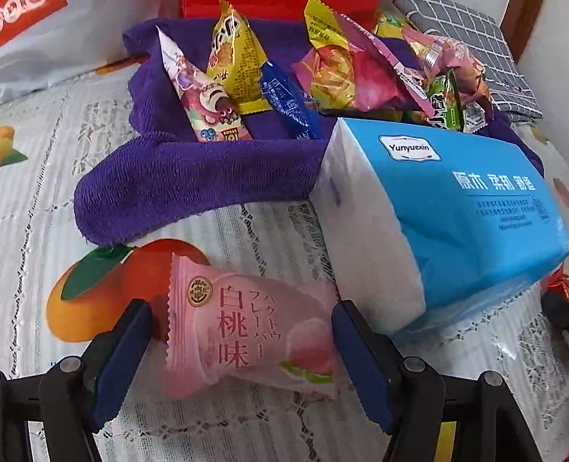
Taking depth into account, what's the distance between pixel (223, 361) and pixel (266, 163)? Best guess: 88 mm.
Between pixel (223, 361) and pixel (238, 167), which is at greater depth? My answer is pixel (238, 167).
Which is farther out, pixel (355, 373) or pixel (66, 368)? Pixel (355, 373) is farther.
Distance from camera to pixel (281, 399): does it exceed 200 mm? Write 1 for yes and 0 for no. 0
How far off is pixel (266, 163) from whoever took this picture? 136 mm.
